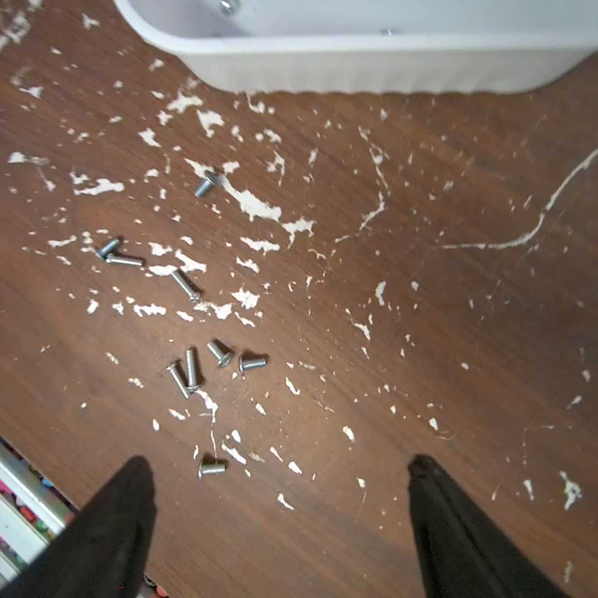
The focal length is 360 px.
Left or right of the claw is the longer screw at column 183, row 280?
Answer:
I'm going with left.
how far away is the longer screw at column 183, row 280 from the camera in this shot
Answer:
226 millimetres or so.
